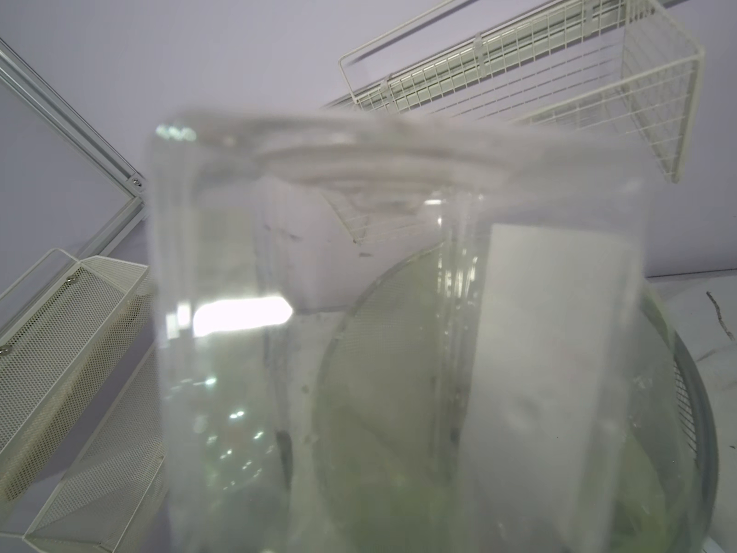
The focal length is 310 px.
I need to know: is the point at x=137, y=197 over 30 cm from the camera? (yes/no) Yes.
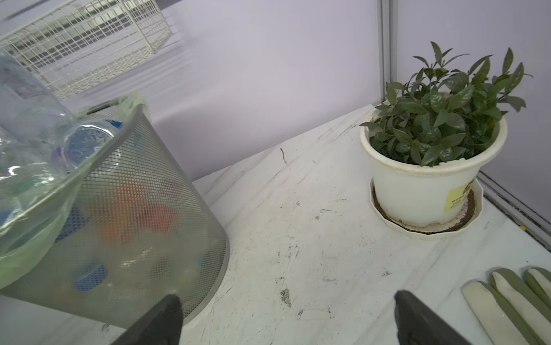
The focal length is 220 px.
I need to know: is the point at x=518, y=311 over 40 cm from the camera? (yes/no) No.
